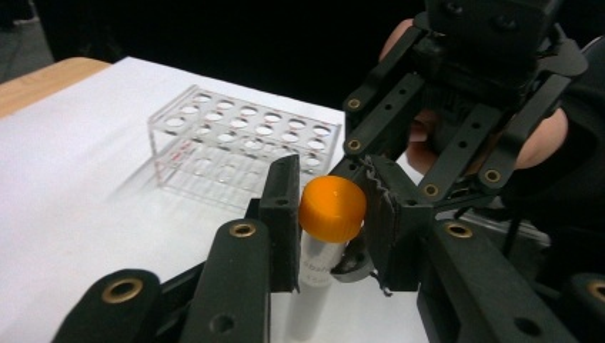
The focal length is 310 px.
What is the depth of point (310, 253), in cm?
10.6
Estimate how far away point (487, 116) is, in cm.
12.7
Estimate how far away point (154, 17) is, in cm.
106.3
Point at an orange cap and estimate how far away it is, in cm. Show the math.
Position in the image: (333, 202)
Edge pixels: (326, 240), (339, 177)
Apparent span = √((339 - 326)² + (240 - 177)²) = 64 px
Real span ≈ 2.1 cm
Distance = focal length · real span / apparent span = 310 · 2.1 / 64 = 10.2 cm
